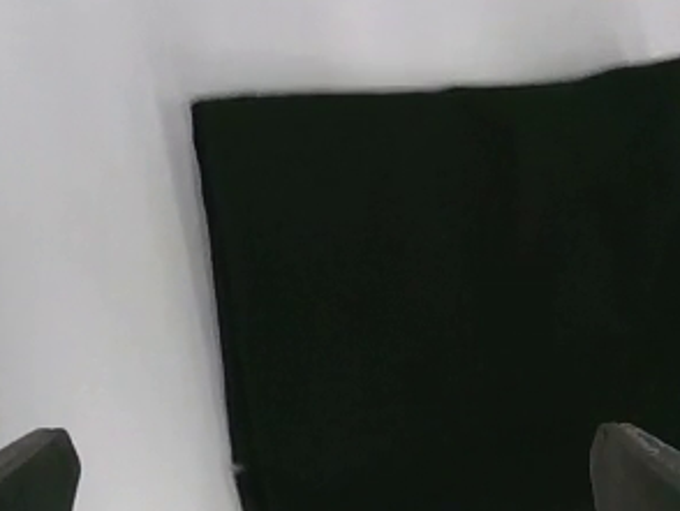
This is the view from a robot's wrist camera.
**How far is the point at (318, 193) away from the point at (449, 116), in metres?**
0.086

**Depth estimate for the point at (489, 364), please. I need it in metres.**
0.454

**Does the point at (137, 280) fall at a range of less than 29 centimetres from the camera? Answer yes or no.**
No

